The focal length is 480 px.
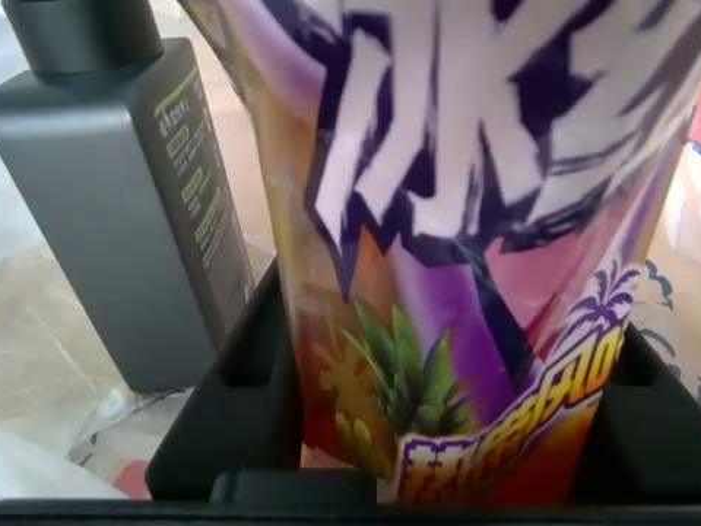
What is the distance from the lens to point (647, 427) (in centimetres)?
7.0

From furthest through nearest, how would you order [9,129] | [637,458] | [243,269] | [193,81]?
[243,269], [193,81], [9,129], [637,458]

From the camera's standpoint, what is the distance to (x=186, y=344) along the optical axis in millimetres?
161

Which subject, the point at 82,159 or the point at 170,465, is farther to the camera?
the point at 82,159

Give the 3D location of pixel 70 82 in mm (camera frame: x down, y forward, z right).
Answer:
(-43, 120, -66)

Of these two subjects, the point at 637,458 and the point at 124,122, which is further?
the point at 124,122

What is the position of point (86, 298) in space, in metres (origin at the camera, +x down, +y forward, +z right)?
(0.010, 0.145, -0.076)

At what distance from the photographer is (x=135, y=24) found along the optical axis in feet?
0.432

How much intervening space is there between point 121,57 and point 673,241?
18.6cm

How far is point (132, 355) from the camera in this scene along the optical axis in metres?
0.161

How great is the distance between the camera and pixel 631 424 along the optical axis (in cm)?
7.1

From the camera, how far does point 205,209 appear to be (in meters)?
0.156

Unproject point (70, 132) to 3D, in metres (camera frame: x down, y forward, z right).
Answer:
(-0.030, 0.116, -0.064)

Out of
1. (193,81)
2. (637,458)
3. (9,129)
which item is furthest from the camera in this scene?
(193,81)

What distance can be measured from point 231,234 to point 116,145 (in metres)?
0.064

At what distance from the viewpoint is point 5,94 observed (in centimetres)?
11.8

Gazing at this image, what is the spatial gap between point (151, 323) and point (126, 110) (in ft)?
0.215

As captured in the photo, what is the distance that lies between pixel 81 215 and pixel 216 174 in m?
0.049

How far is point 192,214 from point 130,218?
20 millimetres

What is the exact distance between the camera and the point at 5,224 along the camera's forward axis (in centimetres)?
16.0

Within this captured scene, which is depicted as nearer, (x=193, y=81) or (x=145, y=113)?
(x=145, y=113)

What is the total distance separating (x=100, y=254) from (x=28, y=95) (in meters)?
0.042

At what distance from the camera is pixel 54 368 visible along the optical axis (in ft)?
0.546
